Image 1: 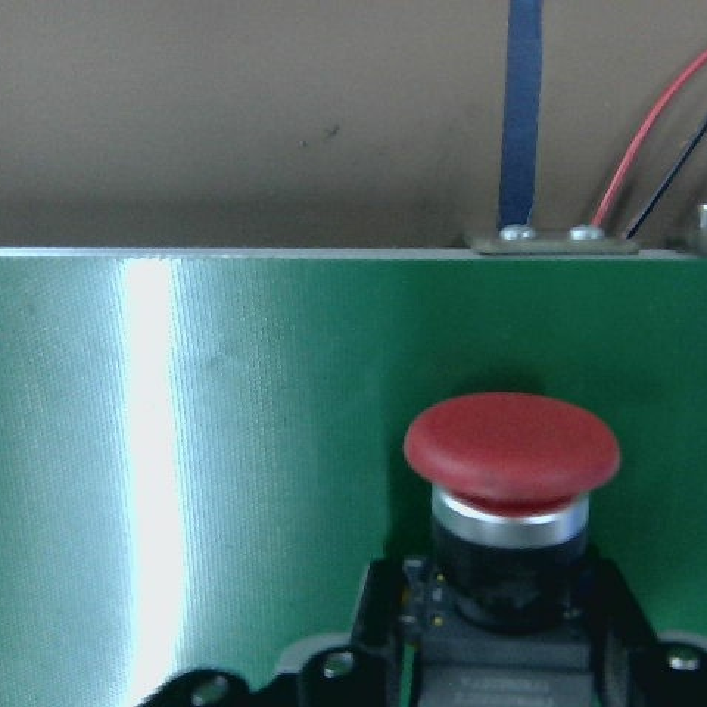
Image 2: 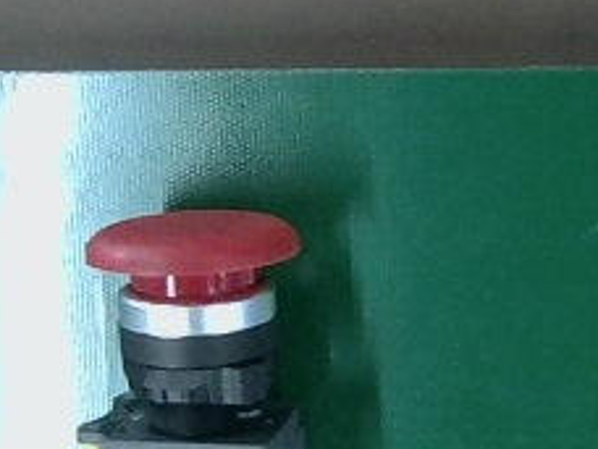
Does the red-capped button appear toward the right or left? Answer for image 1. right
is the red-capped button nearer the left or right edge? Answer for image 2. left
